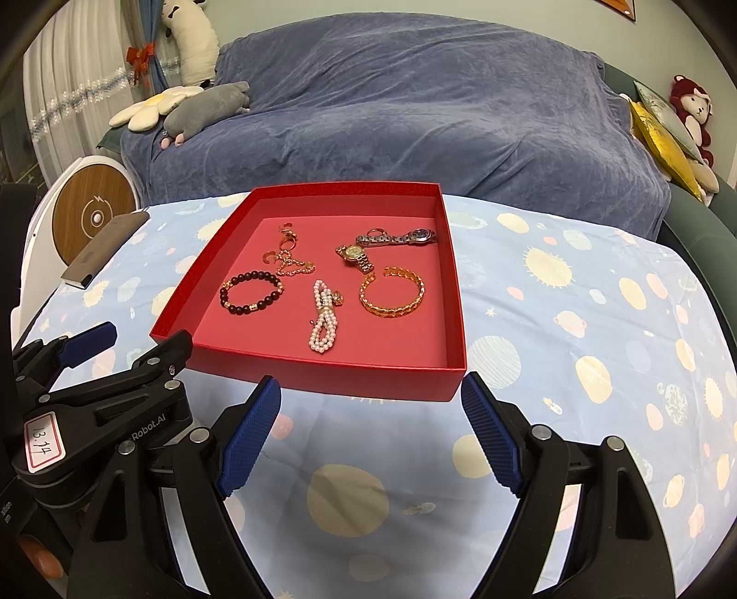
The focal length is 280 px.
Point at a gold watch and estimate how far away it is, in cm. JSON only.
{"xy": [355, 256], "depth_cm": 28.0}
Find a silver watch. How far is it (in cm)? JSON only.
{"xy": [398, 238], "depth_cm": 31.2}
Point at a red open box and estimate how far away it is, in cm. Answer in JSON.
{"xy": [322, 376], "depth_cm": 17.7}
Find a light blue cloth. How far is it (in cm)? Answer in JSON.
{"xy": [575, 322], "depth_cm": 22.8}
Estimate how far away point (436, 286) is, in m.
0.265
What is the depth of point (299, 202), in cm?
35.2
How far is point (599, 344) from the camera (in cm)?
20.7
